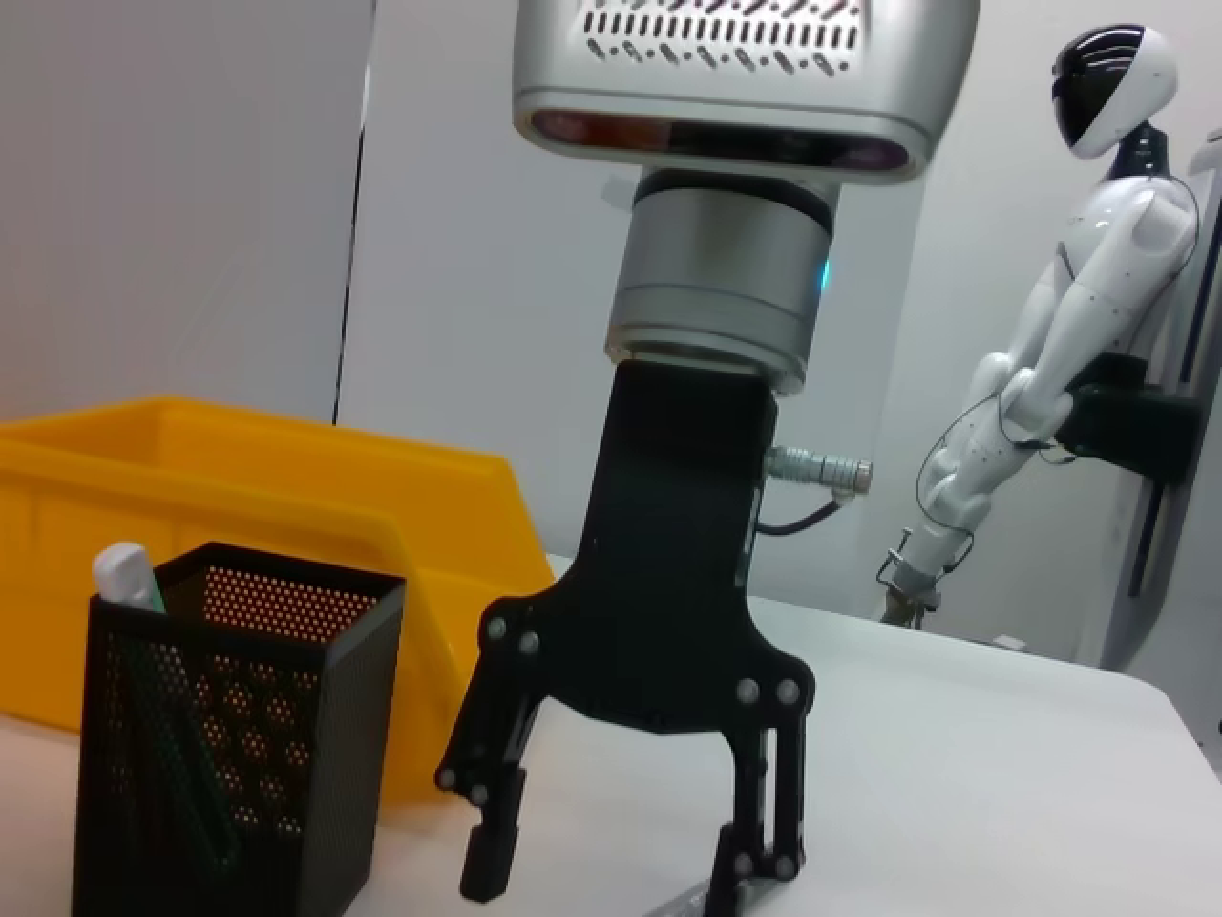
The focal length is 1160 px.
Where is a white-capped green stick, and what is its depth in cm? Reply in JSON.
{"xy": [132, 575], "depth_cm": 33.7}
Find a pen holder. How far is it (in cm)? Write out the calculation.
Location: (231, 734)
Edges: (83, 726), (384, 745)
Size in the image = sqrt((384 - 83)^2 + (745 - 726)^2) = 302 px
Physical size ≈ 9.3 cm
Depth = focal length * physical size / size in the image = 1160 * 9.3 / 302 = 35.7 cm
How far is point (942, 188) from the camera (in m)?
2.445
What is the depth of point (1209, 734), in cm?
193.9
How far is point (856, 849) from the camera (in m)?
0.481
